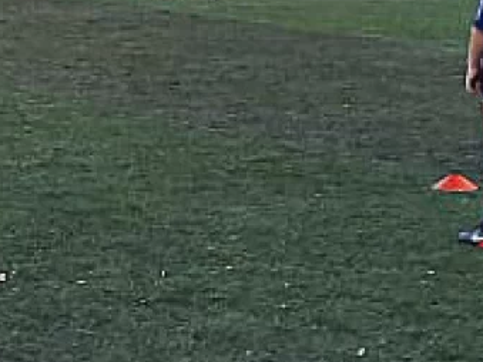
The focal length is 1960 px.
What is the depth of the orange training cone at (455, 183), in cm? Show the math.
Endpoints: (432, 187), (479, 187)
True size ≈ 21.9 cm
Size in the image = 479 − 432 = 47 px
Depth = focal length × true size / size in the image = 1960 × 21.9 / 47 = 913.3 cm
